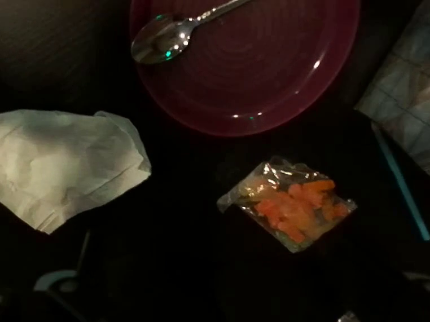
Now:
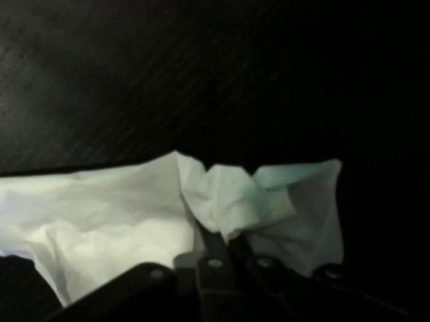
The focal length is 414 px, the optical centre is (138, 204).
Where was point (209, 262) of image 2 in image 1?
on the gripper
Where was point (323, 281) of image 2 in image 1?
on the gripper
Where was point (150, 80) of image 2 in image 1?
out of view
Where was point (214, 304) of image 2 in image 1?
on the gripper
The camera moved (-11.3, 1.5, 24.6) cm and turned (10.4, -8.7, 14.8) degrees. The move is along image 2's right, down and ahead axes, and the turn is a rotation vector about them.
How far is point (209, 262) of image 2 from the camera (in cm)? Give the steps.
In image 1: it moves with the camera, so can't triangulate
Depth by eye ≈ 12.7 cm
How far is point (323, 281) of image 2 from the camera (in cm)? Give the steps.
In image 1: it moves with the camera, so can't triangulate
Depth by eye ≈ 11.8 cm
